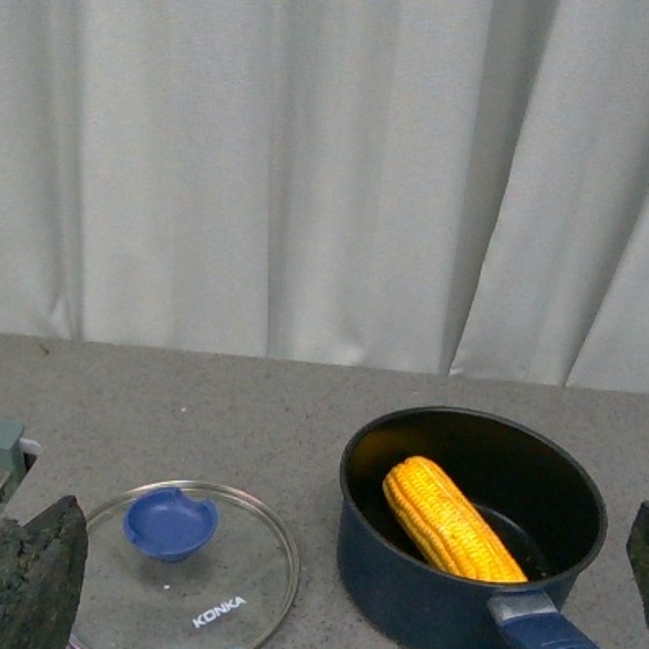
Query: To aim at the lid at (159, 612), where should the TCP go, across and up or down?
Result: Left: 9.7 cm and down: 26.8 cm.
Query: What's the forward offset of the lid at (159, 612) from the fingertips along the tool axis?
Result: About 22.4 cm.
